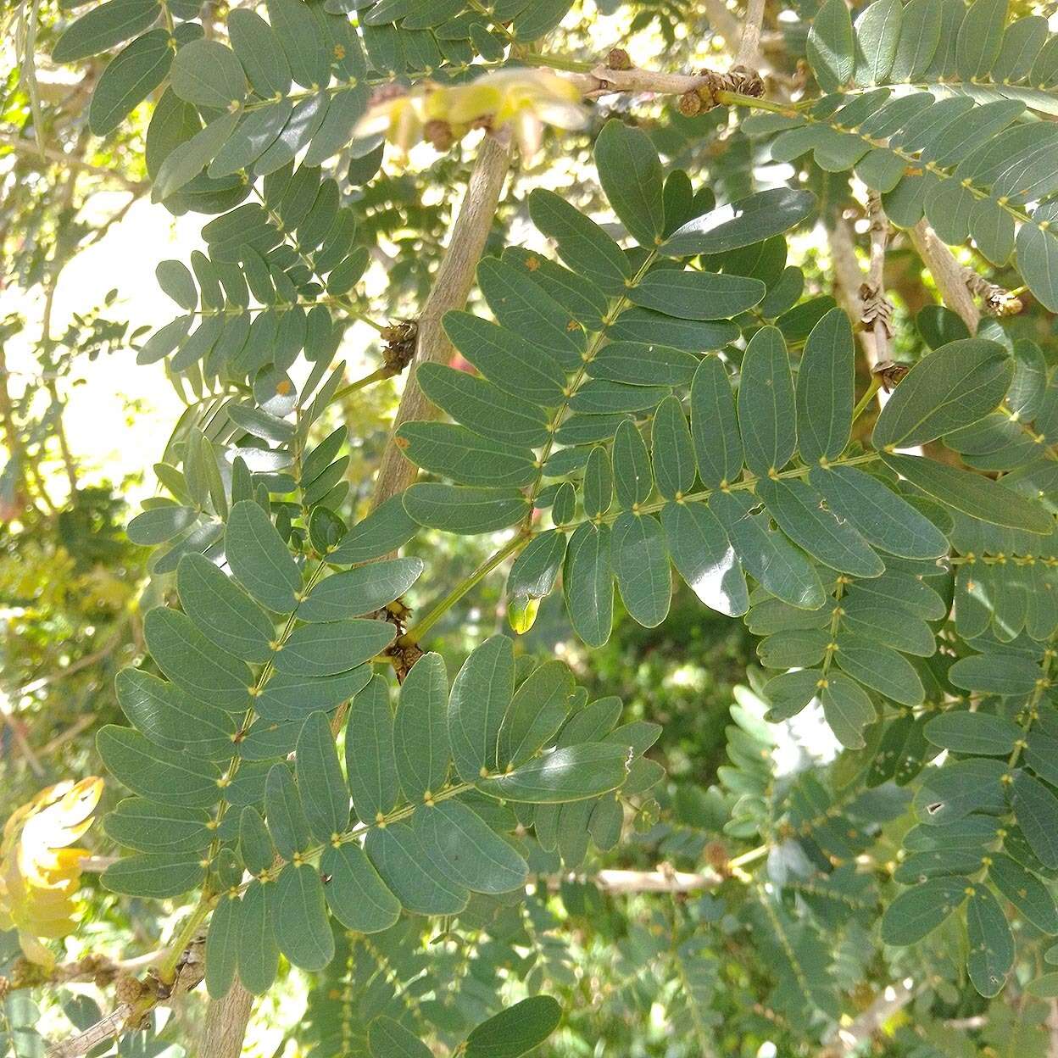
Q: quick check: the green leaflet near <971, 493> or the brown twig near <447, 299> closer to cam? Answer in JSON.
A: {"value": "green leaflet"}
Q: How long do you think the green leaflet near <971, 493> is? Give it in mm. Answer in JSON.
A: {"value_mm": 34}
Q: In the real world, how long is the thin stem near <464, 588>? Give it in mm. Answer in JSON.
A: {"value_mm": 33}
Q: How wide does the thin stem near <464, 588> measure? Give it in mm. Answer in JSON.
A: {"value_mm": 2}
Q: Tell me how wide the brown twig near <447, 299> is. Give it in mm. Answer in JSON.
A: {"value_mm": 8}
